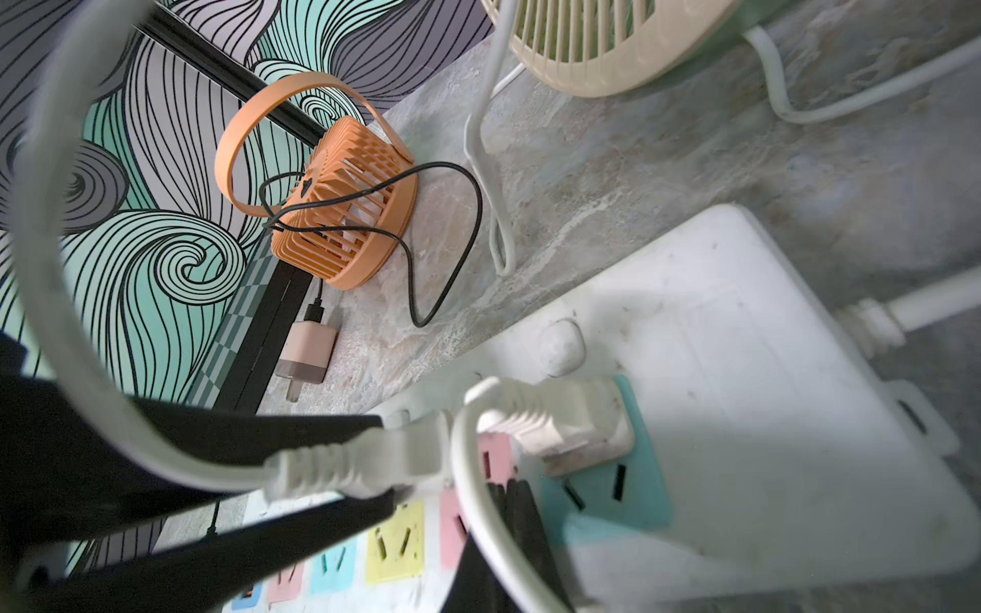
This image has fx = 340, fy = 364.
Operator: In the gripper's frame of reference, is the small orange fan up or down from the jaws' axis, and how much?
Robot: up 2.6 cm
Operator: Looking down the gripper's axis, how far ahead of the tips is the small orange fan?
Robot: 21.5 cm
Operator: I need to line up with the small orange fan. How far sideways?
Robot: left 12.4 cm
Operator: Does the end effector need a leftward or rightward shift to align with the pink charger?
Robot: left
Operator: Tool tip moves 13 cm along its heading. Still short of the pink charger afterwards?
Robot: yes
